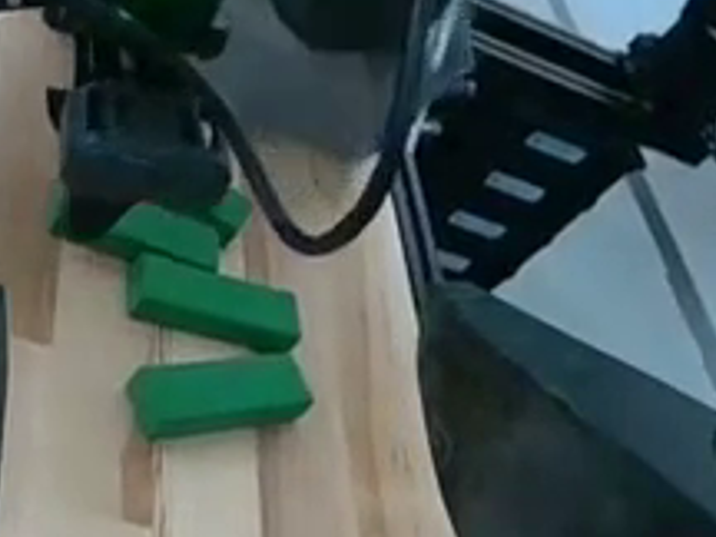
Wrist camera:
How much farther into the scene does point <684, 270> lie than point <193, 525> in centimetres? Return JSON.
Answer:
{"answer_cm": 221.8}
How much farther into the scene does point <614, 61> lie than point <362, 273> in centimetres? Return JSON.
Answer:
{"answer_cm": 27.6}
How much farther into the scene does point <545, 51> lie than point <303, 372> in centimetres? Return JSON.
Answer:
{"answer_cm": 31.9}
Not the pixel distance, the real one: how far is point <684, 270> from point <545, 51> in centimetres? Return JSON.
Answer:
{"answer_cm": 193.7}
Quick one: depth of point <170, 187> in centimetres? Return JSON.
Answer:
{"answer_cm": 34.1}
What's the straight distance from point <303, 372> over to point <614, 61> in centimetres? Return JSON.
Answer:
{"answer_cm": 45.8}
